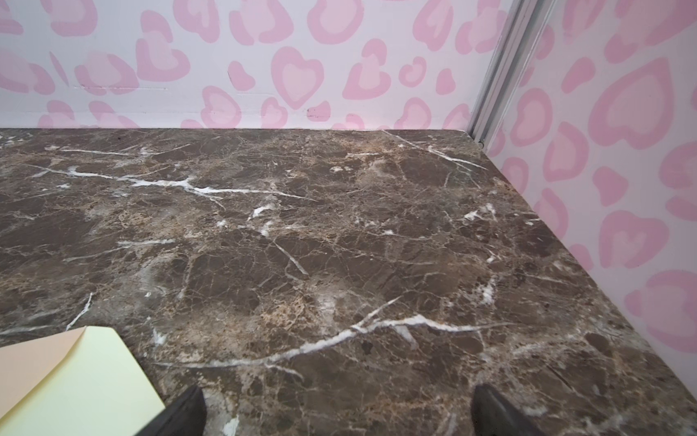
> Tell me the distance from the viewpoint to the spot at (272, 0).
About 33.7cm from the camera.
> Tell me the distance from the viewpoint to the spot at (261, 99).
About 40.5cm from the camera.
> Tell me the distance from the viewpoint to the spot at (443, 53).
About 40.1cm from the camera.
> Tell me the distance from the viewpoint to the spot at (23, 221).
About 23.8cm from the camera.
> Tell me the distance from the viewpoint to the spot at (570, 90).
About 33.6cm from the camera.
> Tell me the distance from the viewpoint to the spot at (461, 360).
About 18.7cm from the camera.
